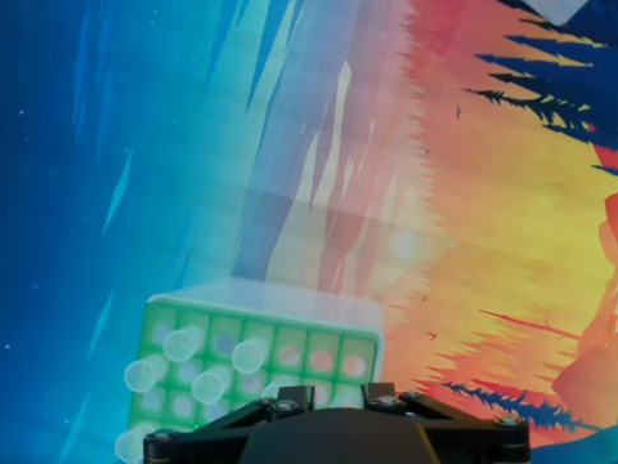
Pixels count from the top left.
The point at (44, 362) lies at roughly 18.1 inches from the camera.
The vector from the point at (131, 280) to the point at (18, 374) has a length of 4.6 inches.
The range from the camera to the point at (581, 232) is 15.8 inches.
From where the picture was taken, the point at (12, 214) is about 18.2 inches away.
The distance separating the point at (44, 362) and the point at (431, 343) is roughly 11.7 inches.
The distance of the point at (12, 214) from the point at (37, 165) is about 1.7 inches.
Seen from the camera, the point at (37, 165) lies at a depth of 18.0 inches.
